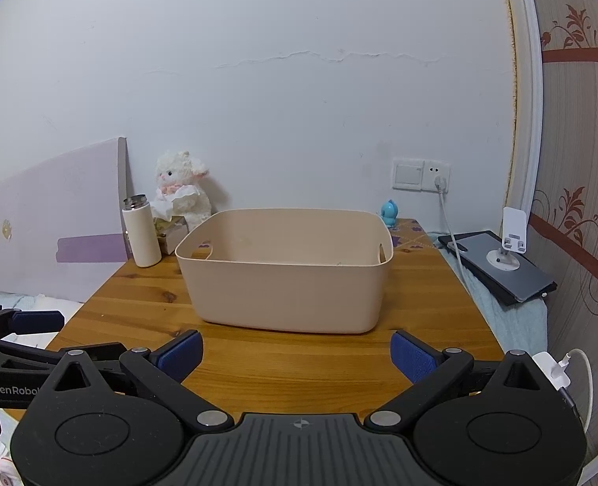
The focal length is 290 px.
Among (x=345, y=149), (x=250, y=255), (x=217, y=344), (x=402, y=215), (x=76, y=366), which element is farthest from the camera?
(x=402, y=215)

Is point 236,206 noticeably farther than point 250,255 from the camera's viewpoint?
Yes

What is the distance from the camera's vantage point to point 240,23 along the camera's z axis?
2.030 feet

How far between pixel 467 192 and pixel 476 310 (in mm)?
484

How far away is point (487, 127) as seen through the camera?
685 millimetres

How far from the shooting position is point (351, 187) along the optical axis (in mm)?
802

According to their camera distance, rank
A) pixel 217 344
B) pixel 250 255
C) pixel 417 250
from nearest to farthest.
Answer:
pixel 217 344 → pixel 250 255 → pixel 417 250

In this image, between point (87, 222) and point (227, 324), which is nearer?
point (227, 324)

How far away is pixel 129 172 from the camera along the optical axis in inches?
31.94

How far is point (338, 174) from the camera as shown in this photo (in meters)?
0.788

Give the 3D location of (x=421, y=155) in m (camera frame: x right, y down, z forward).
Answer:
(0.339, -0.247, 0.747)

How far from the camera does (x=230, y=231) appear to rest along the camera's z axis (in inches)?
21.66

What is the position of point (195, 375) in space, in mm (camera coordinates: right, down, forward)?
(-133, 167, 332)

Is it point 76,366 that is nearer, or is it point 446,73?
point 76,366

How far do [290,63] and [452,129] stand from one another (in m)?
0.473

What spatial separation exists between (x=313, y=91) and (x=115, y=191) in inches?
24.94

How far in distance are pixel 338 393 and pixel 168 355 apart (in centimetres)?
26.6

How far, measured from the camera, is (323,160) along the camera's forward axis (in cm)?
77.5

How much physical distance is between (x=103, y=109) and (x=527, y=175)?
1335mm

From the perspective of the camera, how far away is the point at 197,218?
74.2 cm

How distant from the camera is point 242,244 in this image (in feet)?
1.850

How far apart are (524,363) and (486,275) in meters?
0.657

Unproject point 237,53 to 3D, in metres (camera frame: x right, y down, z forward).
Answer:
(-0.161, -0.508, 0.658)
